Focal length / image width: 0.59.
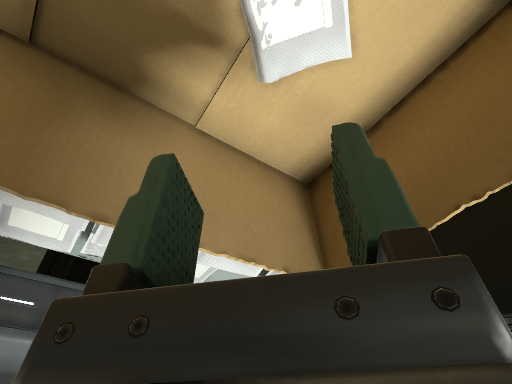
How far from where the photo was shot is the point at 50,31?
21.2cm

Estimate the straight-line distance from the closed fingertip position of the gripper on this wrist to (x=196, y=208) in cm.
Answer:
3.2

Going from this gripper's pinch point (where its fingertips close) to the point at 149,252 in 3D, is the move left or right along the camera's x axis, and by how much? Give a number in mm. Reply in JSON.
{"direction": "left", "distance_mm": 33}

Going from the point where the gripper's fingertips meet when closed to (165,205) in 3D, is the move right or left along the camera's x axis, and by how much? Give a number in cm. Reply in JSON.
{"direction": "left", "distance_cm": 3.3}

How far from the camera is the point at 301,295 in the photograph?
6.3cm

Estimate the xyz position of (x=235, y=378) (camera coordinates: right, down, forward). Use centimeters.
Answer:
(-0.4, 3.4, 5.6)

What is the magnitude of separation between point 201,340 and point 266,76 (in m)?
0.202

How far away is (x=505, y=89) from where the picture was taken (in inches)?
7.61

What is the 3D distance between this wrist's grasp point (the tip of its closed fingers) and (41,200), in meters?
0.124

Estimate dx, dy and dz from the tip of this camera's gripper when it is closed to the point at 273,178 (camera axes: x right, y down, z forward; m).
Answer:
(0.015, -0.006, 0.163)

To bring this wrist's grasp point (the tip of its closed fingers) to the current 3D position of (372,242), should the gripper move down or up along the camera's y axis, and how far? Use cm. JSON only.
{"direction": "down", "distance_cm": 2.0}

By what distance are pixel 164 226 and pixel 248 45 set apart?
0.168 meters

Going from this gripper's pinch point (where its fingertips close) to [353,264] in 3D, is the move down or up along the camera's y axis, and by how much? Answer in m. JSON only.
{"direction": "down", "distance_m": 0.032}

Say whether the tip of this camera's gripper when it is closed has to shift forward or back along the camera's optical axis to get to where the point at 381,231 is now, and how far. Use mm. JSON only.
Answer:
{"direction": "back", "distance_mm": 54}

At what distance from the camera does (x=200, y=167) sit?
24.7cm

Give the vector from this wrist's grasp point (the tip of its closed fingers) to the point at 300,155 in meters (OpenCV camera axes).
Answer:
(0.041, -0.027, 0.163)

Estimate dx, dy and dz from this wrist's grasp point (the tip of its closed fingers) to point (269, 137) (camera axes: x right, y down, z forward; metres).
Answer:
(0.011, -0.042, 0.147)

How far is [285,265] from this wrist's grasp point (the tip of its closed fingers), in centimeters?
12.3

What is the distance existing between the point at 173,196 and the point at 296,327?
0.238ft

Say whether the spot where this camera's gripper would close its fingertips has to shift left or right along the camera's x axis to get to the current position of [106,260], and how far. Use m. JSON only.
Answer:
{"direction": "left", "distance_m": 0.045}
